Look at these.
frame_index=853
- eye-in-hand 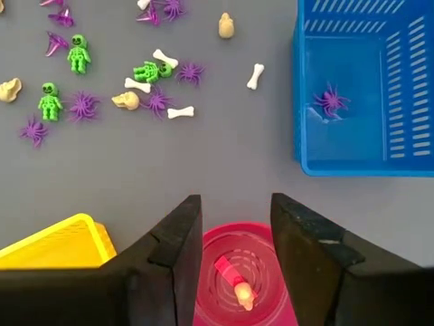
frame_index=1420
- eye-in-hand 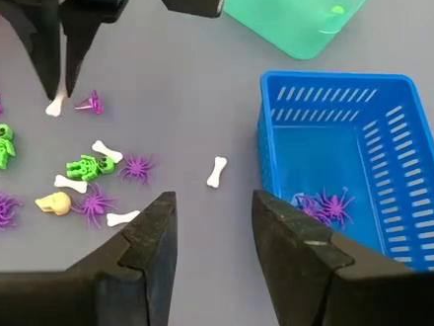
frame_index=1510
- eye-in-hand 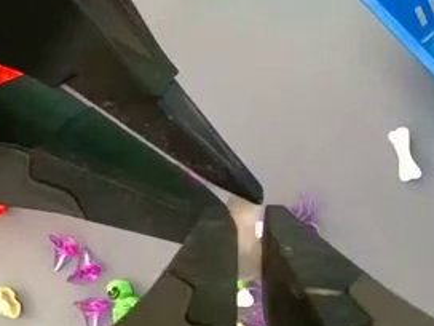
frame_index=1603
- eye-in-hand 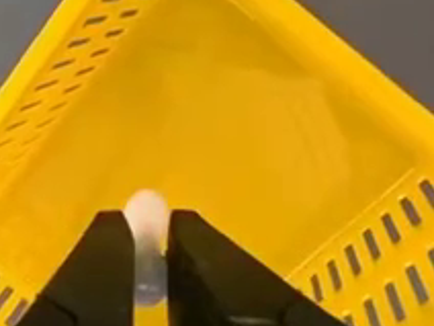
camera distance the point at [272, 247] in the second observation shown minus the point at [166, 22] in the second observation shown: -21.3 cm.
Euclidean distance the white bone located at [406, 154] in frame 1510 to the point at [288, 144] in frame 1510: 6.1 cm.
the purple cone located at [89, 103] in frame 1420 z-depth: 25.9 cm.
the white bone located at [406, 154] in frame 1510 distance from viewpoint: 24.1 cm.
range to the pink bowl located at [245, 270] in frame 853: 27.0 cm.
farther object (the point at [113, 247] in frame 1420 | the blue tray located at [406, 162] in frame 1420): The blue tray located at [406, 162] in frame 1420.
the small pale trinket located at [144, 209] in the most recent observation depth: 11.0 cm.
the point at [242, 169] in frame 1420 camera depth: 26.2 cm.
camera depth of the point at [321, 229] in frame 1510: 25.6 cm.
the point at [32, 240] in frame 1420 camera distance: 21.7 cm.
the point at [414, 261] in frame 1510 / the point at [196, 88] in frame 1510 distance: 15.5 cm.
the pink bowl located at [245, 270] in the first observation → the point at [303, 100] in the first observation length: 15.6 cm.
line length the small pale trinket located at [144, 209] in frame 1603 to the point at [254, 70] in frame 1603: 9.6 cm.
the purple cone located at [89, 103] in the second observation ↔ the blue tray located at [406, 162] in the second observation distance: 24.7 cm.
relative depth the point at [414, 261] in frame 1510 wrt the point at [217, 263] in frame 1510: 15.6 cm.
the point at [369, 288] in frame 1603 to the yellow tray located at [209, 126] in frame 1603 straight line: 6.3 cm.
